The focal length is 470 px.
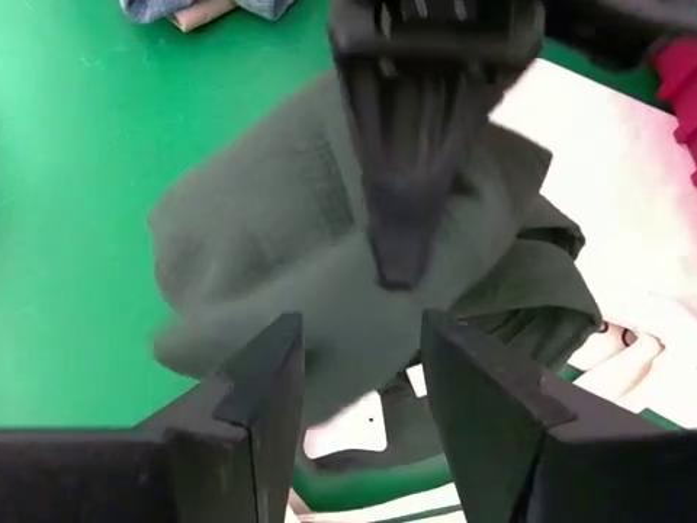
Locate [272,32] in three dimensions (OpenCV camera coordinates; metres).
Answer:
(-0.061, -0.182, 0.370)

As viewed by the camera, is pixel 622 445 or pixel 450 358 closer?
pixel 622 445

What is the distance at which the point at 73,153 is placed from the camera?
33.7 centimetres

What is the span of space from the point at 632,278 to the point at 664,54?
0.156 meters

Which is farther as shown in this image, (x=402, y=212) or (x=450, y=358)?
(x=402, y=212)

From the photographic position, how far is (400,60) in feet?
0.452

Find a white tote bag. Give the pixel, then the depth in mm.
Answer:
(643, 173), 321 mm

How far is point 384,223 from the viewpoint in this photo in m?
0.152

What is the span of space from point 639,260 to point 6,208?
0.433 m

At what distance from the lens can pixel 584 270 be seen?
0.304m

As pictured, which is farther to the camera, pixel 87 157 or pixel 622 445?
pixel 87 157

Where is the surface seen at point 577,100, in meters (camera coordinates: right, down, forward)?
(0.160, -0.113, 0.341)

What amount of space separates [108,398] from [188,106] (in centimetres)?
21.6

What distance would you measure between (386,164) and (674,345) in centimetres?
24.3

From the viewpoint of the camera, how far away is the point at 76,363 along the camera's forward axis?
29.1 cm

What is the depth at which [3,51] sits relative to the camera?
1.201 ft

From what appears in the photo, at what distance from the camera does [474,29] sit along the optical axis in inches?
5.14

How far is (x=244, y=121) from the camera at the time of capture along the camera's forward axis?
345 millimetres
